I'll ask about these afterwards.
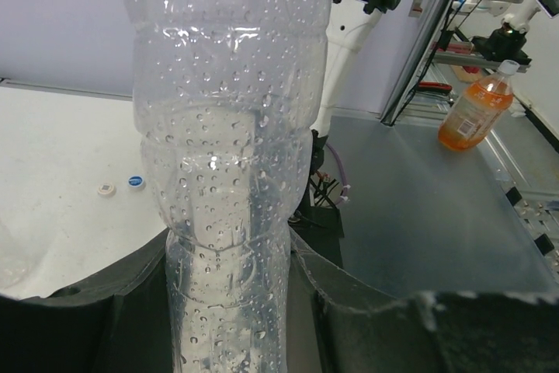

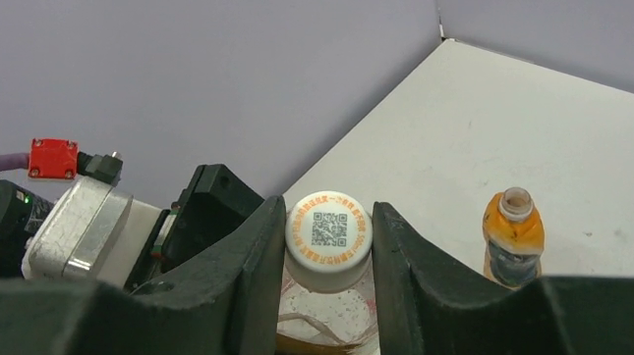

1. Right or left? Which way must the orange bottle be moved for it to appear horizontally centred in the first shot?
left
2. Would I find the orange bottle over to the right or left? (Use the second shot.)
right
